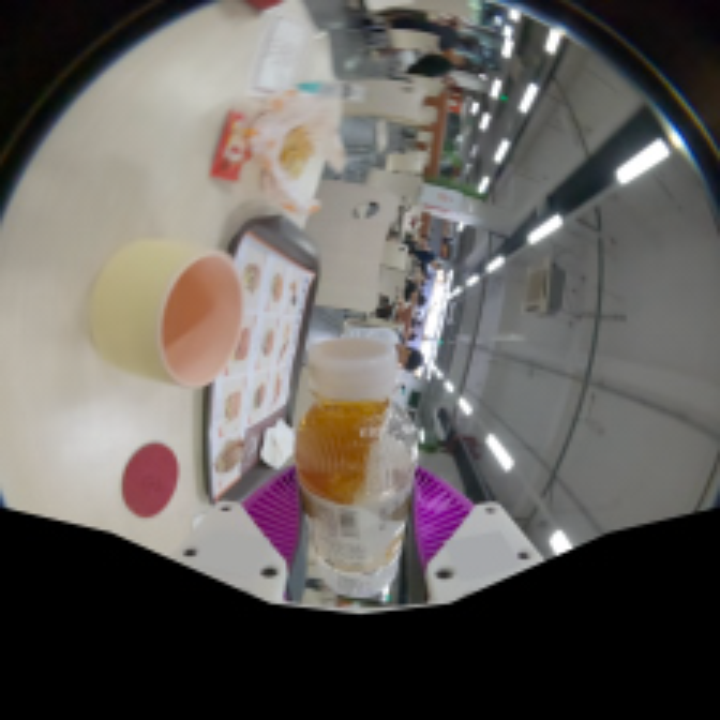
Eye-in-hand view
Operator: Camera-wise, the spot at pixel (x=213, y=486) or the spot at pixel (x=133, y=268), which is closer? Format: JSON
Robot: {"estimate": "spot at pixel (x=133, y=268)"}
Operator: Which sits in front relative to the camera, the spot at pixel (x=223, y=496) or the spot at pixel (x=149, y=319)? Format: JSON
Robot: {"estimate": "spot at pixel (x=149, y=319)"}
Operator: Are the camera and the spot at pixel (x=216, y=265) separated by more than 26 cm? Format: JSON
Robot: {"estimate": false}
Operator: I want to know how far the spot at pixel (x=216, y=265) is from the spot at pixel (x=133, y=268). Report lengths in cm. Format: JSON
Robot: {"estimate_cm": 5.8}
Operator: Estimate how far from the lens the spot at pixel (x=438, y=281) is. Report lengths in cm. Format: JSON
Robot: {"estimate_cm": 767.8}
Operator: i need the depth for the spot at pixel (x=413, y=400)
Report lengths in cm. Format: JSON
Robot: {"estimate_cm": 858.1}
